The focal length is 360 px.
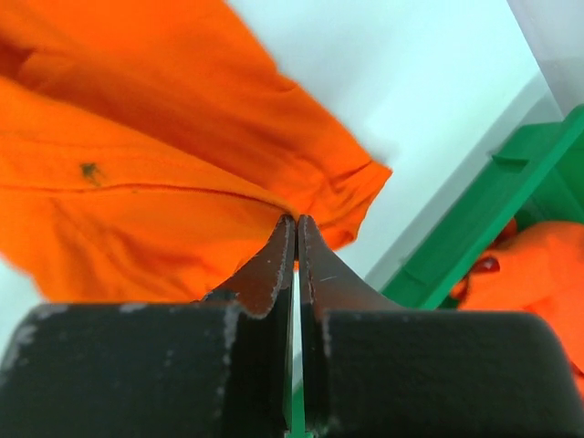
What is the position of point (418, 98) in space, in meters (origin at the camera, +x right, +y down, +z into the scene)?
(0.095, -0.095, 0.273)

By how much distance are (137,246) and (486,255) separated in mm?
252

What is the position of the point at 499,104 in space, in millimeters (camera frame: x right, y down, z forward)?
(176, -99, 298)

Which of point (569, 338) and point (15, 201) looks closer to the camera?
point (15, 201)

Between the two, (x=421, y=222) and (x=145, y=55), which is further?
(x=421, y=222)

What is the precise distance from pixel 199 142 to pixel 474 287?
220 millimetres

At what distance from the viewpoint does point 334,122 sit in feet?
0.807

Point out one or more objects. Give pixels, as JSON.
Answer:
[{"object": "orange fabric", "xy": [137, 182]}]

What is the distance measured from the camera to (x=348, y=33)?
24.7 centimetres

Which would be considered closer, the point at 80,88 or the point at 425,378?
the point at 425,378

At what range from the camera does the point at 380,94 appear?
0.263 metres

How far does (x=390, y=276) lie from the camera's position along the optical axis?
0.302 metres

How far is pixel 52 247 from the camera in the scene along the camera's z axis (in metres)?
0.230

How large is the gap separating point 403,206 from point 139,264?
0.695 feet

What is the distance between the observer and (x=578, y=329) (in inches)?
11.19

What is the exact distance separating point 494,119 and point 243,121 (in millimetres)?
219

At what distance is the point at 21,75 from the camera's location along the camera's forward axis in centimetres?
20.1

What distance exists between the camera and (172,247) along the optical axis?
247 mm
